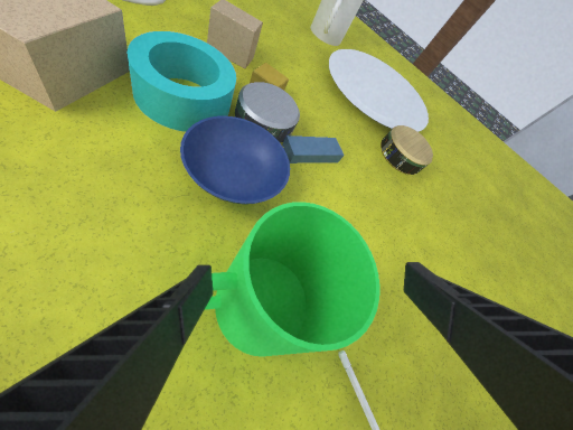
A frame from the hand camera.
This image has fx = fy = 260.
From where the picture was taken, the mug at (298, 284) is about 0.263 m away.
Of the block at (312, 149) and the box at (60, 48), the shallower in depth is the box.
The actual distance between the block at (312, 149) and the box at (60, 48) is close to 0.274 m.
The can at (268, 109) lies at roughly 0.329 m from the camera.
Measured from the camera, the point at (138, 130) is 0.285 m away.
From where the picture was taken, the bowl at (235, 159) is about 0.310 m away.
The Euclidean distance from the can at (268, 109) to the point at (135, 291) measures 0.252 m.
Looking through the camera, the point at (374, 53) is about 0.637 m away.
